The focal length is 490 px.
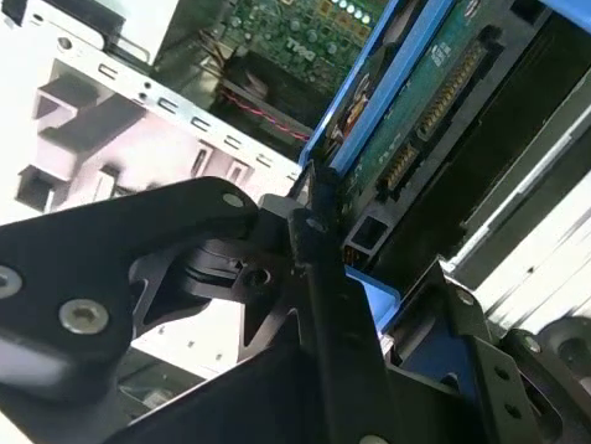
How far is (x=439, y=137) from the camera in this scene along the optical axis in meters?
0.111

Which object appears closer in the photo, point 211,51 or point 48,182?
point 211,51

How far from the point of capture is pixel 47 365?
6.3 centimetres

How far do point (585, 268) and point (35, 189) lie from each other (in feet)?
1.919

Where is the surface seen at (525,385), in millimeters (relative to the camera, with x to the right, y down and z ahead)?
(51, 36, 104)

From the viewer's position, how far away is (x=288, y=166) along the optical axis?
311mm

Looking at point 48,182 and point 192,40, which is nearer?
point 192,40

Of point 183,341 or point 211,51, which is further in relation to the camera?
point 183,341

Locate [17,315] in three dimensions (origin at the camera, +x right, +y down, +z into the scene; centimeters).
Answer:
(-3.6, 1.2, 6.5)

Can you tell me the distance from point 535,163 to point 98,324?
0.970ft

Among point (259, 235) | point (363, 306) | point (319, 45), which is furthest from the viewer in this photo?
point (319, 45)

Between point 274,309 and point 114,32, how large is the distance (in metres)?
0.249

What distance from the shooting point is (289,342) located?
0.084 m

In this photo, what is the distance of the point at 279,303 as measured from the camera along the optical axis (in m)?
0.103

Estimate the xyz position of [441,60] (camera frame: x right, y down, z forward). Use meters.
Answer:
(0.034, -0.038, 0.114)

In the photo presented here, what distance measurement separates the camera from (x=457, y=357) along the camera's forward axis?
3.81 inches

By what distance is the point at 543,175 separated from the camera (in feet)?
0.976

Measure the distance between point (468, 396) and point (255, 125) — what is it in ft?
0.828

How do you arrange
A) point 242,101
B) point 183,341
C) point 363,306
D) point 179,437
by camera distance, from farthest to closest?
point 183,341 > point 242,101 > point 363,306 > point 179,437

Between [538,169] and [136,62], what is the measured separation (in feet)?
0.832

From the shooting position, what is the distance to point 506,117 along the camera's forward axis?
107 millimetres

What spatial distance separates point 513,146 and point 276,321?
66 millimetres

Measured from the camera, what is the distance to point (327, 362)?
2.87 inches
